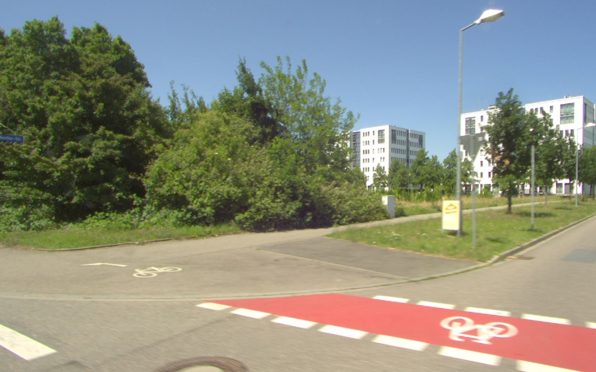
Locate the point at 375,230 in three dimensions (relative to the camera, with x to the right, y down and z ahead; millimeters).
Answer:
(2833, 1583, 13877)

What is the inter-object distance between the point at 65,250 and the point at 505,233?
518 inches

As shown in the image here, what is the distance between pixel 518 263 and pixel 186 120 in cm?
1606

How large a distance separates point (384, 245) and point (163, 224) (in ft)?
26.8

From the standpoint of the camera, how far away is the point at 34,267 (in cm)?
809

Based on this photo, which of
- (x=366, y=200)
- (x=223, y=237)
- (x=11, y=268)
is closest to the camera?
(x=11, y=268)

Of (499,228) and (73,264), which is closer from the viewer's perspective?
(73,264)

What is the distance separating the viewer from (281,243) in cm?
1127

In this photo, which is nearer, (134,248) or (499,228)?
(134,248)

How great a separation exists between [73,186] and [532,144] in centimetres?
2198

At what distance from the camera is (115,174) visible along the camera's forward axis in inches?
654

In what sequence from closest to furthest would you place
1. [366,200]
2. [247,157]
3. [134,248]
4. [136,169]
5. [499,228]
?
[134,248] → [499,228] → [247,157] → [136,169] → [366,200]

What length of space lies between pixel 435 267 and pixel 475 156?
11.2 feet

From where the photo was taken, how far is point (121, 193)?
1615 centimetres

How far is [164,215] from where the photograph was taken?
15316mm

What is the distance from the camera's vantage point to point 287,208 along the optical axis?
14.8m

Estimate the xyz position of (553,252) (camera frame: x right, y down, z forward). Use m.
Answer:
(7.08, 1.78, 10.18)

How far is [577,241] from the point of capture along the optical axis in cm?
1240

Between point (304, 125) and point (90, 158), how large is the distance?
11.7m

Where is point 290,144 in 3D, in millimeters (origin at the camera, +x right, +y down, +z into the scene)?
(-360, -1991, 19481)

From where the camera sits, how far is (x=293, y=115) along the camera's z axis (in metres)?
23.0

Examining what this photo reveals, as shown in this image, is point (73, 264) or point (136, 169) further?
point (136, 169)

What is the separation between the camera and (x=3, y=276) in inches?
293
